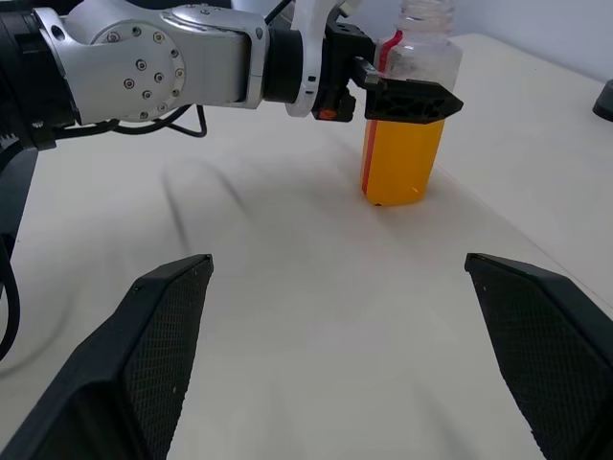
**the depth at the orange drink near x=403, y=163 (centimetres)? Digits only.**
30.1

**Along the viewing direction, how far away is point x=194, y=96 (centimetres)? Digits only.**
23.2

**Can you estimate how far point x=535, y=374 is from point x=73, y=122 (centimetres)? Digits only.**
23.5

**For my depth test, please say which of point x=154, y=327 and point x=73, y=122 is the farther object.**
point x=73, y=122

